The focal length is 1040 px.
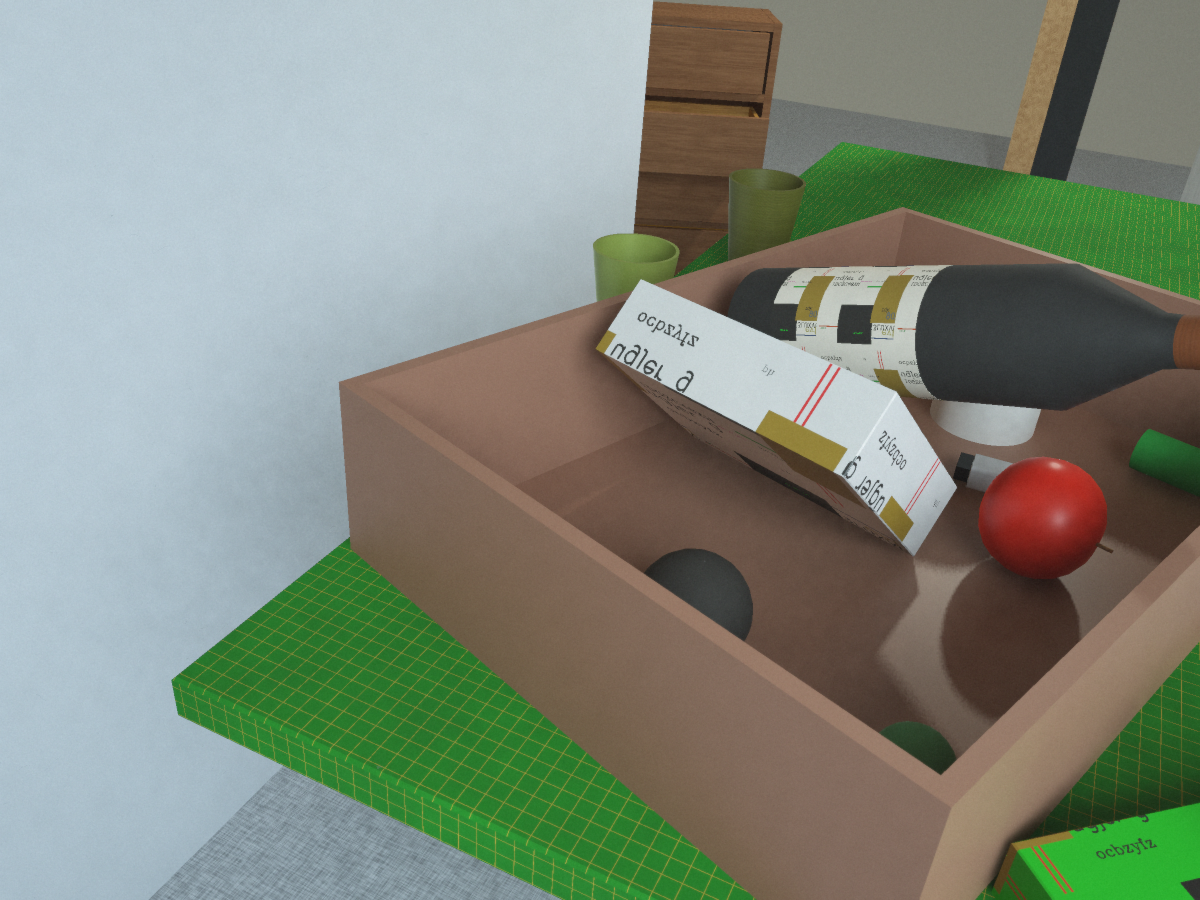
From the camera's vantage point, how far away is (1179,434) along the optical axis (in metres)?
0.842

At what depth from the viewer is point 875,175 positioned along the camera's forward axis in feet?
4.936

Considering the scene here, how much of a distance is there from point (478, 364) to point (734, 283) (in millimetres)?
253

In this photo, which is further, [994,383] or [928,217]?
[928,217]

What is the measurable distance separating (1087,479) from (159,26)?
78.8 centimetres

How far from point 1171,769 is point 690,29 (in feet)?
6.303

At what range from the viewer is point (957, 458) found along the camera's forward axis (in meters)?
0.808

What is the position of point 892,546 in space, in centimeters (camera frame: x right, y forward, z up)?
(19.7, 70.0, -6.5)

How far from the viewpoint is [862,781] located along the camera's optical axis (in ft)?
1.281

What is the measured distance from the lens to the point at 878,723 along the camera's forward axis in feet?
1.828

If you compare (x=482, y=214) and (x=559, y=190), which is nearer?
(x=482, y=214)

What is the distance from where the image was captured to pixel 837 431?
1.892 ft

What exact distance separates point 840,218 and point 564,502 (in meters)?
0.761

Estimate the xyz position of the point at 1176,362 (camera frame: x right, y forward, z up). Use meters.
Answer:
(0.317, 0.571, 0.048)

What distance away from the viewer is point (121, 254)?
2.898ft

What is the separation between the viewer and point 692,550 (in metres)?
0.573

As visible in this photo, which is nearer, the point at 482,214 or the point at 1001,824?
the point at 1001,824

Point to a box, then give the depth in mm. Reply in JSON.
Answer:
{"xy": [783, 414], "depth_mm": 597}
